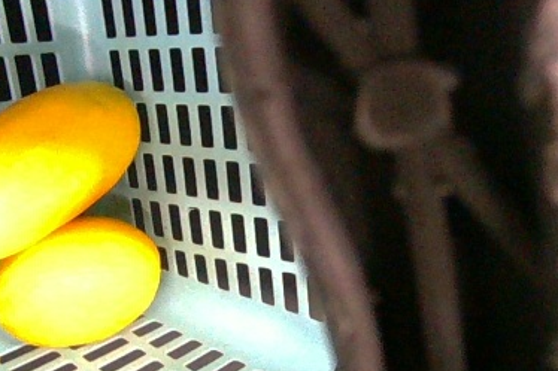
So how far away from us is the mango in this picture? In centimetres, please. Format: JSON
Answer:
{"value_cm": 24.7}
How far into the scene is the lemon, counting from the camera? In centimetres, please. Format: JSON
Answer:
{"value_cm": 28.2}
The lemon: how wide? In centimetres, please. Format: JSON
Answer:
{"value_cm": 8.2}
